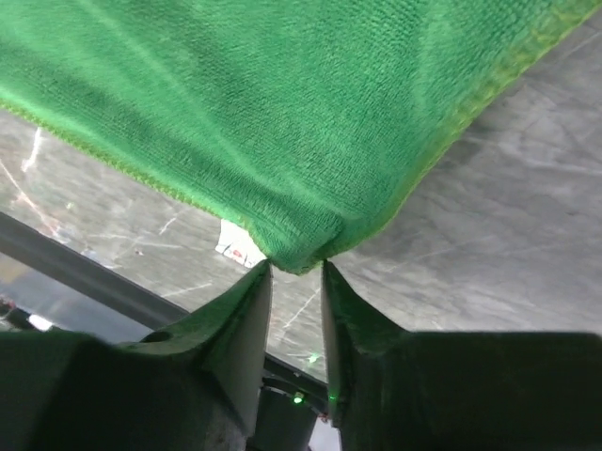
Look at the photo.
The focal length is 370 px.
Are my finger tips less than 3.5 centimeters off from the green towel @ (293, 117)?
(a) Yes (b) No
(b)
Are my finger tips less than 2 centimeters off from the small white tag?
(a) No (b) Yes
(a)
